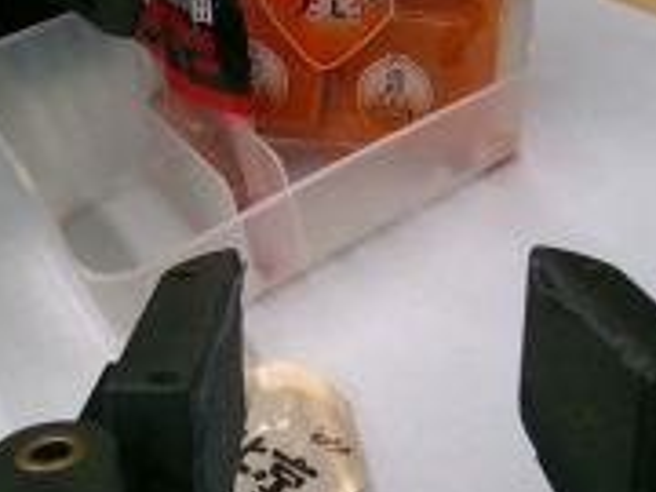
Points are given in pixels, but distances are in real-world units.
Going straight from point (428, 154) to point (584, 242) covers 7.6 cm.
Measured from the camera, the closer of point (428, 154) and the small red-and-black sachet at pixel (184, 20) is the small red-and-black sachet at pixel (184, 20).
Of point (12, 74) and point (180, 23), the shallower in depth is point (180, 23).
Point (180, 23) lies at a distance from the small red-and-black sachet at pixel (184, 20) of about 0.5 cm.
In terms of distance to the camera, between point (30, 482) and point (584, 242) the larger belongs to point (584, 242).
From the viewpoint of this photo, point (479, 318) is 31.2 cm away.
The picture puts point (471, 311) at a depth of 31.6 cm.
